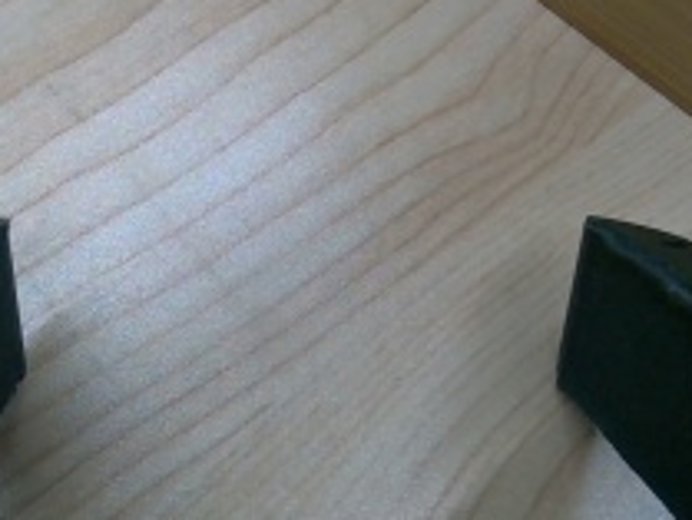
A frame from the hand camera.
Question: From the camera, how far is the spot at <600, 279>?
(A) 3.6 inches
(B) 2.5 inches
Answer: (A)

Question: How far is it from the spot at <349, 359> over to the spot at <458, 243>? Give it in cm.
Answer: 2.6 centimetres

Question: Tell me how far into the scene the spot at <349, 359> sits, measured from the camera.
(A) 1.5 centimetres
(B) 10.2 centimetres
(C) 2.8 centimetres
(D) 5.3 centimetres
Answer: (B)

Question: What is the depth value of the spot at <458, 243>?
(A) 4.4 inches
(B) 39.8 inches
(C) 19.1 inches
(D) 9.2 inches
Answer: (A)

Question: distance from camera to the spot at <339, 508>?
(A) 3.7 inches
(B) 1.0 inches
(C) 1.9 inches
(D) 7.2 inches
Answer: (A)

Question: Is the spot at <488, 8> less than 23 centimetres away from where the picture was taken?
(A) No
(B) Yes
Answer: (B)

